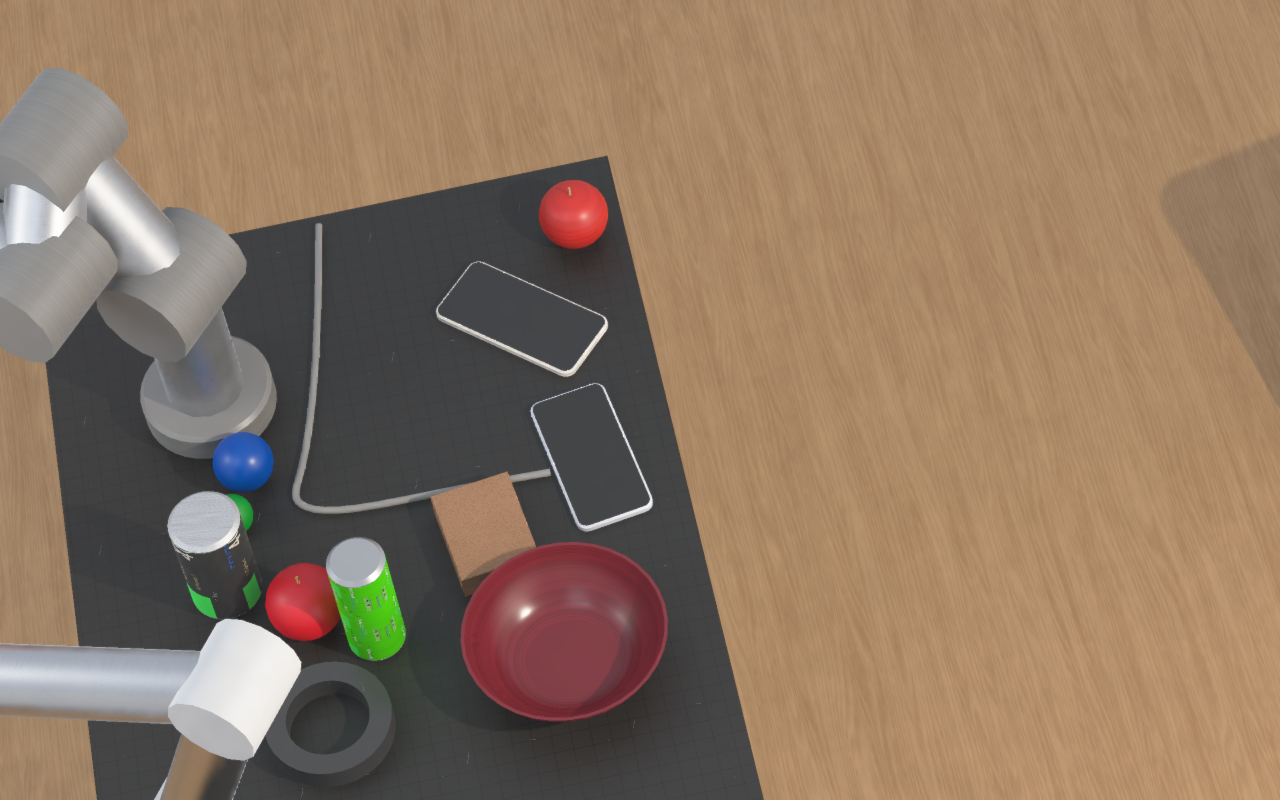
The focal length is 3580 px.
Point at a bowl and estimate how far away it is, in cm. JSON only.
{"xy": [564, 631], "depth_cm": 325.5}
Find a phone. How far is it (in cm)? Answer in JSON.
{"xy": [522, 318], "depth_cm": 345.7}
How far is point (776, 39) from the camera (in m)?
4.793
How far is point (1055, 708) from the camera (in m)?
4.170
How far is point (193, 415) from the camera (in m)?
3.390
